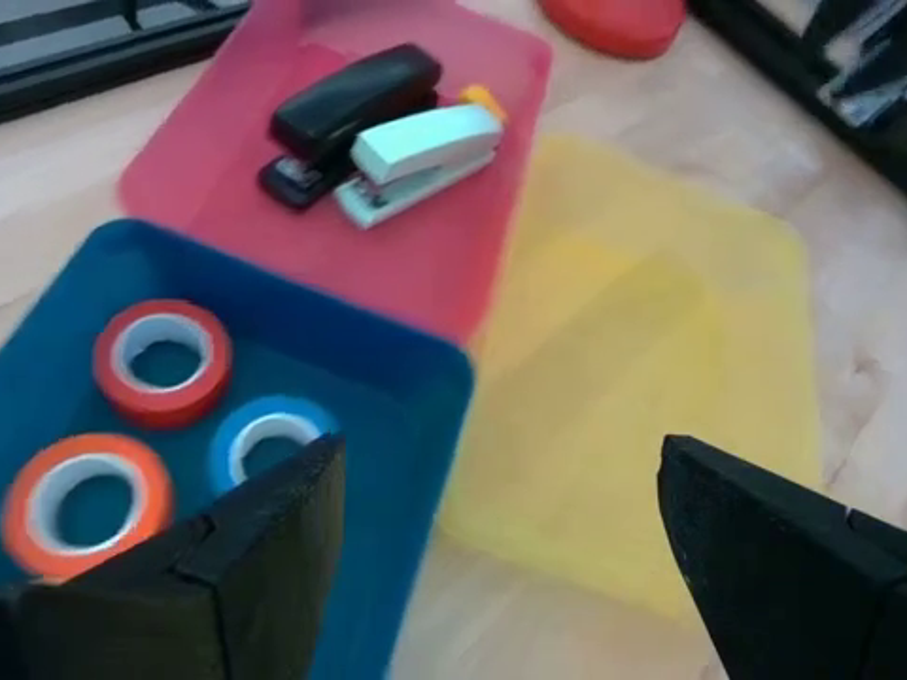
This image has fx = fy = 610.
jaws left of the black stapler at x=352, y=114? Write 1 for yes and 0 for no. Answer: 0
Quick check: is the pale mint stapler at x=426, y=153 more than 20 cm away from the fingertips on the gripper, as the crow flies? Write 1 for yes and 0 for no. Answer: 1
